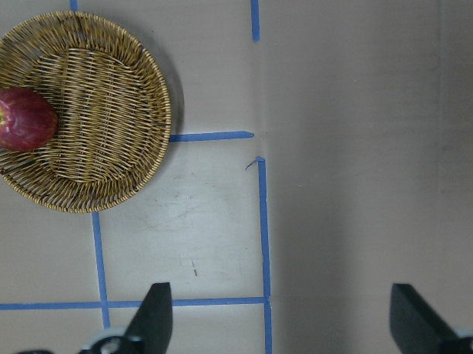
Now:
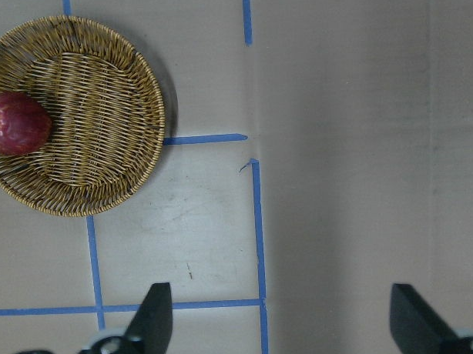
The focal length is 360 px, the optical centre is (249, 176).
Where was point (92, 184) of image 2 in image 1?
[98, 180]
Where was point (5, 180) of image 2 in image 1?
[11, 176]
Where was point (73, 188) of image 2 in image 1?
[79, 184]
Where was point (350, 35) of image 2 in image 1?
[360, 33]
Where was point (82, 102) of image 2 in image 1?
[88, 98]
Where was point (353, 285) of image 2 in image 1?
[358, 285]
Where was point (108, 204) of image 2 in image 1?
[113, 200]
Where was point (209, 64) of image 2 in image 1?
[216, 60]
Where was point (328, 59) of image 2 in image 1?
[336, 57]
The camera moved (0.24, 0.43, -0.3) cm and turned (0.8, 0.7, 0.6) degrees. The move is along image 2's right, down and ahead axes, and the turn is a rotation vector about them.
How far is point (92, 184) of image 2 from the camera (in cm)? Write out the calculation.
In image 1: (98, 180)
Lens distortion: small
Without the rotation = (98, 180) rotated by (-0.8, -0.7, -0.6) degrees = (93, 187)
Disparity in y = 187 - 184 = 3 px, too small to triangulate
Depth ≈ 49.0 cm
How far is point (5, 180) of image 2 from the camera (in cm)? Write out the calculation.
In image 1: (11, 176)
Lens distortion: small
Without the rotation = (11, 176) rotated by (-0.8, -0.7, -0.6) degrees = (5, 184)
Disparity in y = 184 - 180 = 4 px, too small to triangulate
Depth ≈ 46.7 cm
